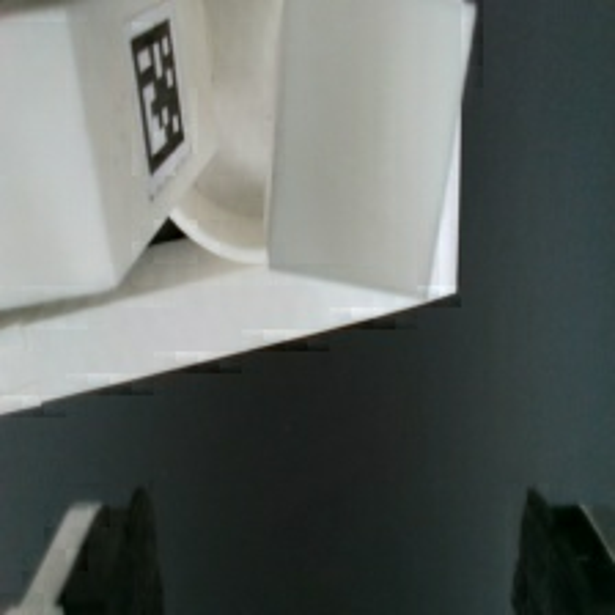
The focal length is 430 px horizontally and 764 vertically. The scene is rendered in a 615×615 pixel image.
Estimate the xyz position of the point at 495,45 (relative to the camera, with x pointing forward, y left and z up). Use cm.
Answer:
(17.5, -7.4, 5.8)

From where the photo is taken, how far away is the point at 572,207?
7.68 inches

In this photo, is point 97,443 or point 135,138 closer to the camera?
point 135,138

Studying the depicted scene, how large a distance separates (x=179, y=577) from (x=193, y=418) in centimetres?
6.1

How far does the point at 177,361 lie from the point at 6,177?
0.288 ft

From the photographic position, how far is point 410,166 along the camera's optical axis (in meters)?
0.09

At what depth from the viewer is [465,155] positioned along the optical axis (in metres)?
0.19

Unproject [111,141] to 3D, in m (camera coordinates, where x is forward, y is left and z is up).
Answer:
(0.096, 0.044, 0.020)

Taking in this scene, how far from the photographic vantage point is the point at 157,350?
17.1 cm

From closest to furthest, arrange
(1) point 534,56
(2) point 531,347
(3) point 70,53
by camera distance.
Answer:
(3) point 70,53 → (1) point 534,56 → (2) point 531,347

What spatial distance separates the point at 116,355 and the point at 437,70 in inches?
5.45

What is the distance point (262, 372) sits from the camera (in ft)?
0.69

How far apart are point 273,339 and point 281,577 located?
0.11m

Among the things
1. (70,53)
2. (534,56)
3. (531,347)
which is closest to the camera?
(70,53)

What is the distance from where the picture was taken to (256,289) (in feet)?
0.55

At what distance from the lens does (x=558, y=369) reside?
0.22m

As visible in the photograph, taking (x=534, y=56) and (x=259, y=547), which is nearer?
(x=534, y=56)

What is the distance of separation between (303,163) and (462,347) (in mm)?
148

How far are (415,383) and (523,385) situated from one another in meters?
0.05

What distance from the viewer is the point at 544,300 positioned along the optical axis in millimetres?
206

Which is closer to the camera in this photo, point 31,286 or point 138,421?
point 31,286

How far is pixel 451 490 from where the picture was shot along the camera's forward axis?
233mm

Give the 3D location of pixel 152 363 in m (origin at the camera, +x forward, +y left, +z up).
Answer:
(0.172, 0.063, -0.014)
